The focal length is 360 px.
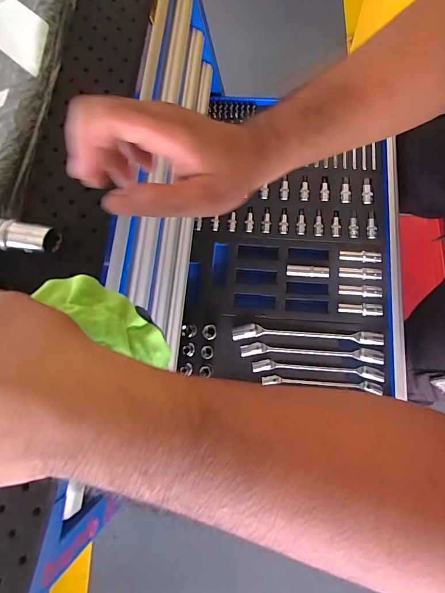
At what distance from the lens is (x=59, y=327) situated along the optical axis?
20.7cm

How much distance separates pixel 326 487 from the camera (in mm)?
184

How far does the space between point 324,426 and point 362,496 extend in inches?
1.25

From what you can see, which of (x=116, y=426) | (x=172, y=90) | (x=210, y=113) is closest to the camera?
(x=116, y=426)

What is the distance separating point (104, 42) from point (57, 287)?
0.223 m

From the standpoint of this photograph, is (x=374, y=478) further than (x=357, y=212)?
No

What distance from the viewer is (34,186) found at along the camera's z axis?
0.981 ft

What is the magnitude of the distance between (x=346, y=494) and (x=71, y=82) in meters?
0.359

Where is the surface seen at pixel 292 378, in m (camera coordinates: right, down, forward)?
(0.126, 0.128, 0.645)

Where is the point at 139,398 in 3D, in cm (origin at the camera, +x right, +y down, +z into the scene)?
(-3.5, 4.2, 18.4)

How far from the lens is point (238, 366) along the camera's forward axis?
25.89 inches

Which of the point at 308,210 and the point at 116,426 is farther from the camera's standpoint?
the point at 308,210

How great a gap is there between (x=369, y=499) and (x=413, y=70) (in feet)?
0.930

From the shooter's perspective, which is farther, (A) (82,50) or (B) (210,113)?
(B) (210,113)

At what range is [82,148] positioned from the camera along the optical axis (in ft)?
0.694

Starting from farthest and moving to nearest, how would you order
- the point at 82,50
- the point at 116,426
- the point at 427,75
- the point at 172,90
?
the point at 172,90
the point at 82,50
the point at 427,75
the point at 116,426

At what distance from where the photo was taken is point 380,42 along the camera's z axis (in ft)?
0.797

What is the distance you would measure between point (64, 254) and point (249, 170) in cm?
15.4

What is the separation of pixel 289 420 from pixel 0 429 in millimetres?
129

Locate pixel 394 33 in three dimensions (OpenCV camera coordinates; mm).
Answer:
(141, -216, 239)

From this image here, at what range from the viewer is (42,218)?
29.6cm

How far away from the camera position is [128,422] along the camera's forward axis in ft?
0.597

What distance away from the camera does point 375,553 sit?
0.181m
